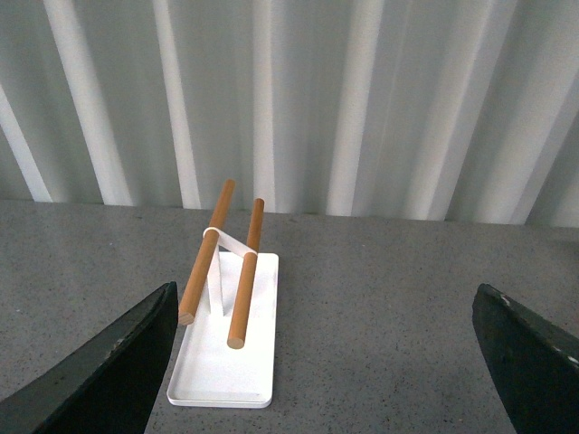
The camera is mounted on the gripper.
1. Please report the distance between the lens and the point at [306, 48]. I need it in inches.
Approximately 21.7 in
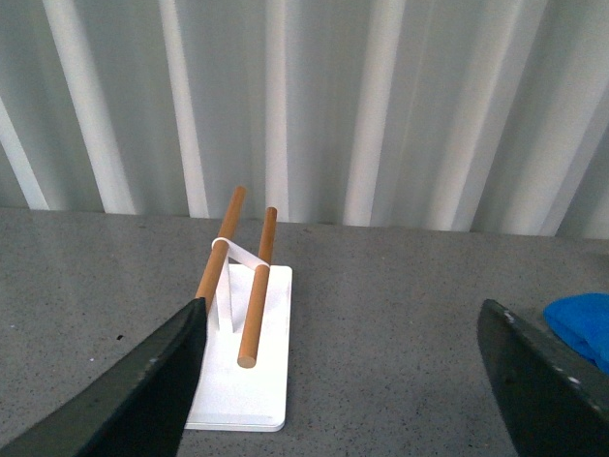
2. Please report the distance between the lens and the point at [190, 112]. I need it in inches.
Approximately 23.0 in
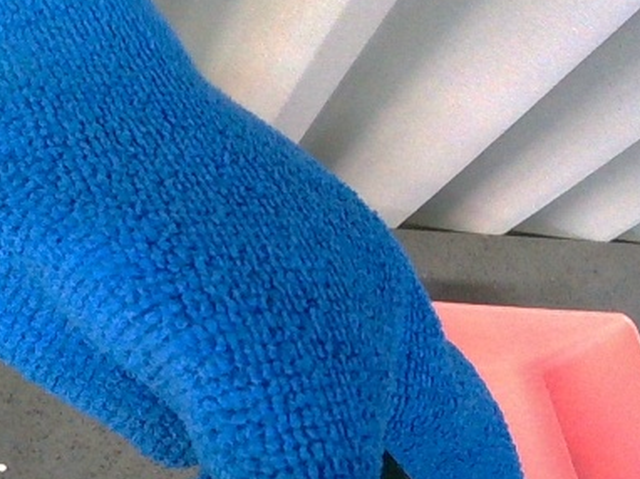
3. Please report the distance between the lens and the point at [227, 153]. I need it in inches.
Approximately 4.2 in
